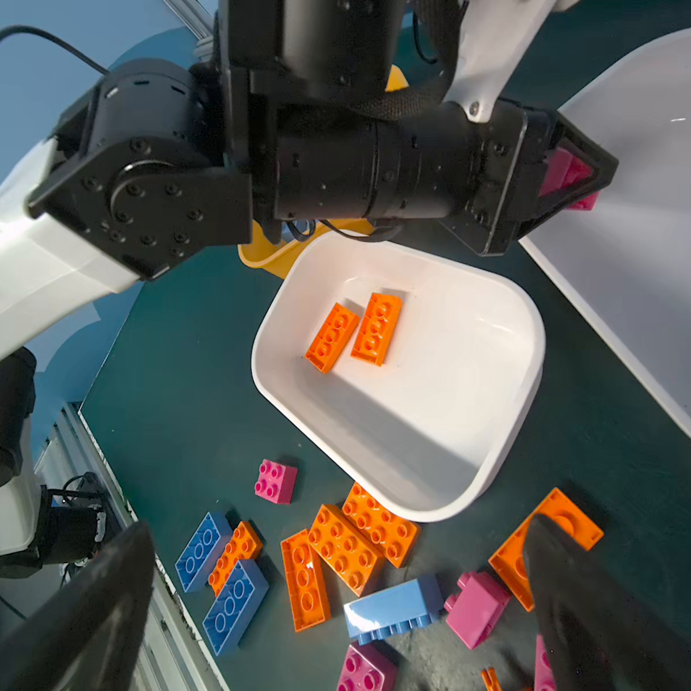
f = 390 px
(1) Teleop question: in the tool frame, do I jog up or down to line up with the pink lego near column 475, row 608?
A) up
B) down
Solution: B
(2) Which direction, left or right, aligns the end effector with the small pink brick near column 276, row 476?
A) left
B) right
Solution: A
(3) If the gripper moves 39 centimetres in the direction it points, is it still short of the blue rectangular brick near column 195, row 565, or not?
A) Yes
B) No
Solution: B
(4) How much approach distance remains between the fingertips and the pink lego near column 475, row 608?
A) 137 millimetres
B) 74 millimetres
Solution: B
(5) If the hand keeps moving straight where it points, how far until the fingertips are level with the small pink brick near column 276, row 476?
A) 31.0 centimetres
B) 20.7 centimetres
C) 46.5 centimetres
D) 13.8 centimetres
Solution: B
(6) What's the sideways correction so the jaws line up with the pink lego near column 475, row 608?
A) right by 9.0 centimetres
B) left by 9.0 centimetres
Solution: A
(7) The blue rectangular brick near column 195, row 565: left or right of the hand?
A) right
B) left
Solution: B
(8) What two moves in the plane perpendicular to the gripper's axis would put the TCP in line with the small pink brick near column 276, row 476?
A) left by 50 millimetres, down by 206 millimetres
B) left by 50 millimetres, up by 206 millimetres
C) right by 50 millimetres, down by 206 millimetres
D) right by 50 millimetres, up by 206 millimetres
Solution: A
